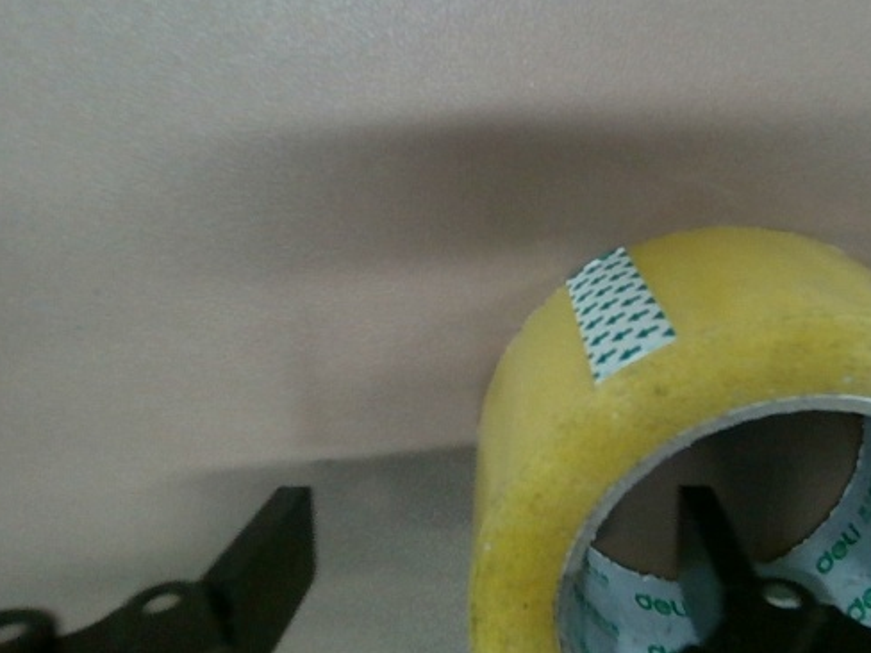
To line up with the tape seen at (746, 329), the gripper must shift right.
